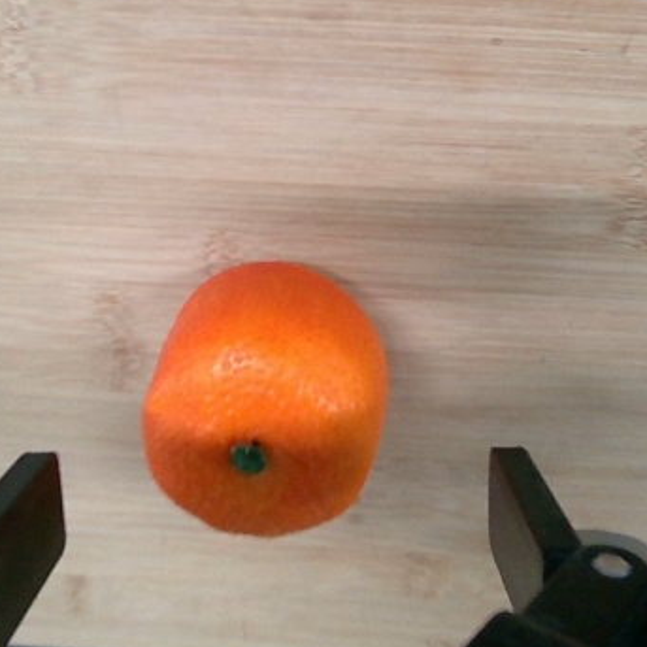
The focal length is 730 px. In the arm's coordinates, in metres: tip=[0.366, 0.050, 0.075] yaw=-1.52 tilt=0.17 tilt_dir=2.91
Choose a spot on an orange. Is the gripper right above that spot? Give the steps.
Orange: at (266, 397)
Where the gripper would land: (284, 462)
Error right in the image ≈ -0.004 m
Error up in the image ≈ 0.017 m
Image right, in the arm's axes = (cos(yaw), sin(yaw)) = (cos(-1.52), sin(-1.52)) = (0.051, -0.999)
Image up, in the arm's axes = (-sin(yaw), cos(yaw)) = (0.999, 0.051)
Move = error right * image right + error up * image up = -0.004 * (0.051, -0.999) + 0.017 * (0.999, 0.051) = (0.017, 0.005) m
Goal = tip + move = (0.366, 0.050) + (0.017, 0.005) = (0.383, 0.055) m
Distance to move = sqrt(0.017^2 + 0.005^2) = 0.018 m
Lined up (within 0.02 m)? 0.018 < 0.02, so yes
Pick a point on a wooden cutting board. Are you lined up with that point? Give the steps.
Wooden cutting board: at (572, 193)
Where the gripper would land: (284, 462)
Error right in the image ≈ 0.080 m
Error up in the image ≈ 0.055 m
Image right, in the arm's axes = (cos(yaw), sin(yaw)) = (cos(-1.52), sin(-1.52)) = (0.051, -0.999)
Image up, in the arm's axes = (-sin(yaw), cos(yaw)) = (0.999, 0.051)
Move = error right * image right + error up * image up = 0.080 * (0.051, -0.999) + 0.055 * (0.999, 0.051) = (0.059, -0.077) m
Goal = tip + move = (0.366, 0.050) + (0.059, -0.077) = (0.425, -0.027) m
Distance to move = sqrt(0.059^2 + (-0.077)^2) = 0.097 m
Lined up (within 0.02 m)? 0.097 >= 0.02, so no
